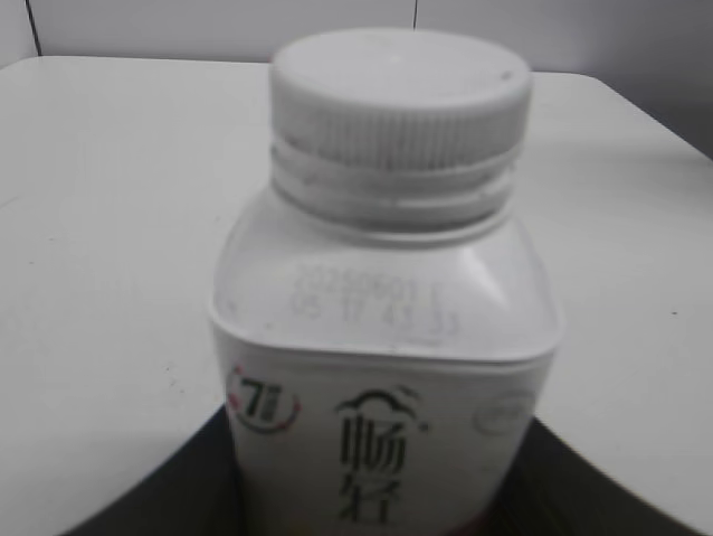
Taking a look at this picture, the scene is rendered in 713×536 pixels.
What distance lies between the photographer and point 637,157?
38.1cm

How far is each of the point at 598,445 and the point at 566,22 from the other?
46.8cm

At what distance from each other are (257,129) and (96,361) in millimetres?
246

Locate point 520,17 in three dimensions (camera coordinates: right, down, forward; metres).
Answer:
(0.156, -0.239, 0.520)

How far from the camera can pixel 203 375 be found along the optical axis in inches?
7.83

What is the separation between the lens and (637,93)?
55.8 cm

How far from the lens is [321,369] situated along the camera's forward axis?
73 mm

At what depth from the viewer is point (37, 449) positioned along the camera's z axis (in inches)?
6.68

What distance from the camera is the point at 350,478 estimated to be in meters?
0.080

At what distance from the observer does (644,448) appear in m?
0.177

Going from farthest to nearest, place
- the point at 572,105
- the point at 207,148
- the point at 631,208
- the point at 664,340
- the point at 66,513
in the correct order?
the point at 572,105 > the point at 207,148 > the point at 631,208 > the point at 664,340 > the point at 66,513

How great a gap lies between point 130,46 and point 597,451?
56.8cm

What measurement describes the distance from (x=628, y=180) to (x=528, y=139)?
0.268ft

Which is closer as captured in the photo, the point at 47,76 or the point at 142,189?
the point at 142,189

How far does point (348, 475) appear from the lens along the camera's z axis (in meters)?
0.080

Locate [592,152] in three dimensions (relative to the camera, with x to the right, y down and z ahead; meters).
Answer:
(0.166, -0.081, 0.386)

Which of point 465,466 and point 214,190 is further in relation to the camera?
point 214,190

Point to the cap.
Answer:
(399, 94)
